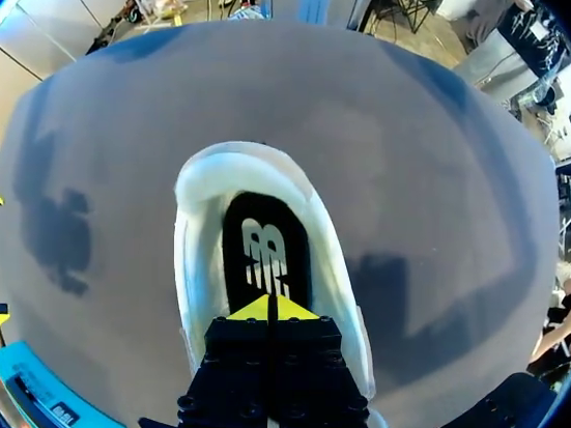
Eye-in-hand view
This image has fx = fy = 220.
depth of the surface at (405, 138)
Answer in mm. 201
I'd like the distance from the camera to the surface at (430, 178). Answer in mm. 198
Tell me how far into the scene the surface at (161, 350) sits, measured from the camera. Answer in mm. 169
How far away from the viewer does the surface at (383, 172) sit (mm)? 196
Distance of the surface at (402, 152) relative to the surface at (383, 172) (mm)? 35
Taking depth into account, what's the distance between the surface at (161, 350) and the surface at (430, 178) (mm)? 340
